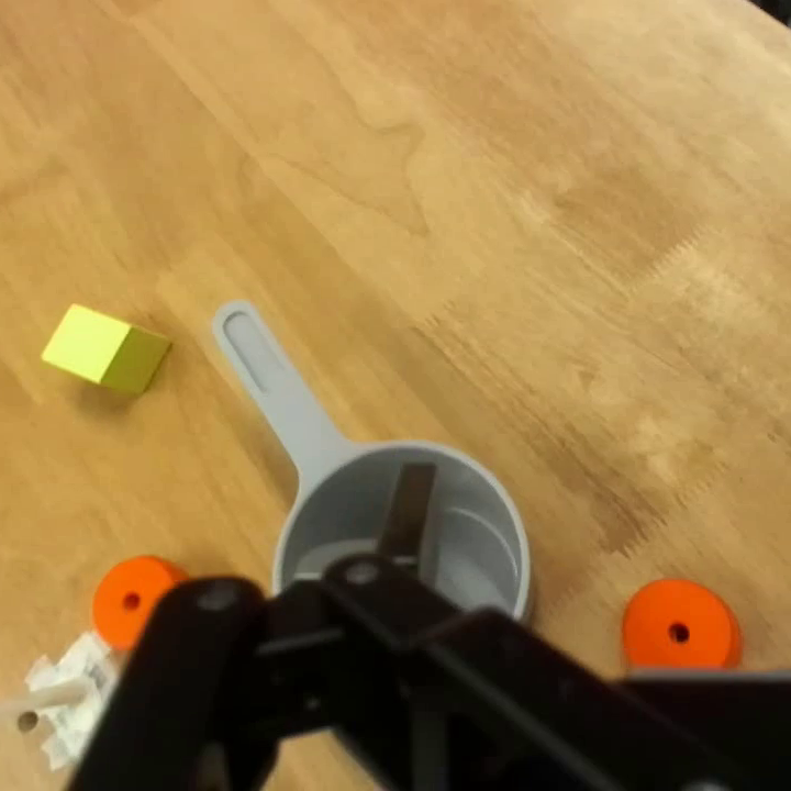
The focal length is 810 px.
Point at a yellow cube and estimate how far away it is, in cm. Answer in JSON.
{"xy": [103, 349], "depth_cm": 34.5}
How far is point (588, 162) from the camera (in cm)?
36.6
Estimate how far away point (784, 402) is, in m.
0.314
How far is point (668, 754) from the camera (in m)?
0.073
